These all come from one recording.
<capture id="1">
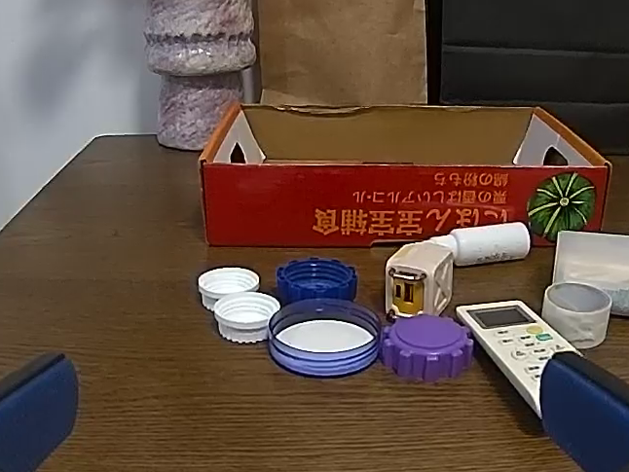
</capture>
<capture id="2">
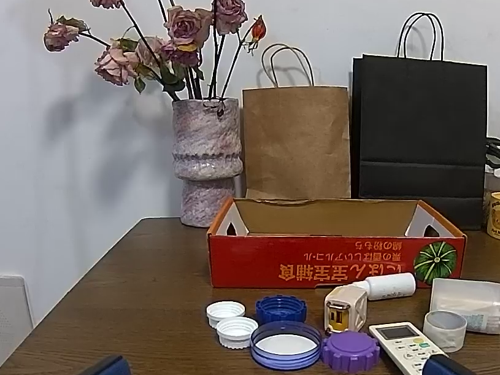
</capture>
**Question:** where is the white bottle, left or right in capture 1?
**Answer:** right

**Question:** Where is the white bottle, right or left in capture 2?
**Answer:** right

